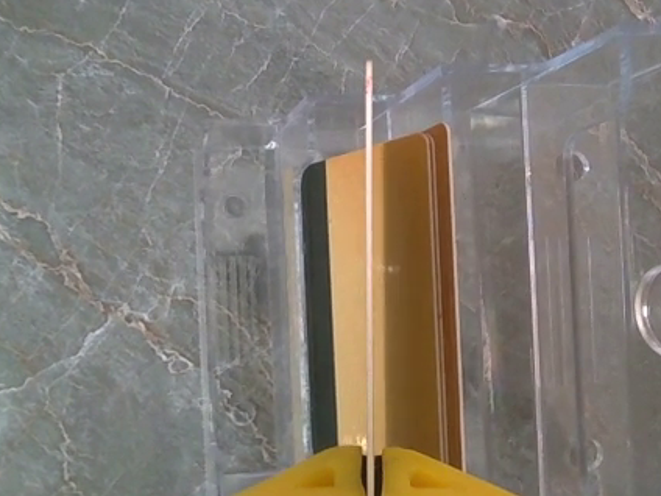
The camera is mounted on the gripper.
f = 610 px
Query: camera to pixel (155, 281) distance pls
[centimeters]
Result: 18.4 cm
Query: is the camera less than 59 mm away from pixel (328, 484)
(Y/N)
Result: N
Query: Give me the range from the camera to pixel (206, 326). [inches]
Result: 7.3 in
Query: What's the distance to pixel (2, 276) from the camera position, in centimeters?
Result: 17.9 cm
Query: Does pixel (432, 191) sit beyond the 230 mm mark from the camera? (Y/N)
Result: N
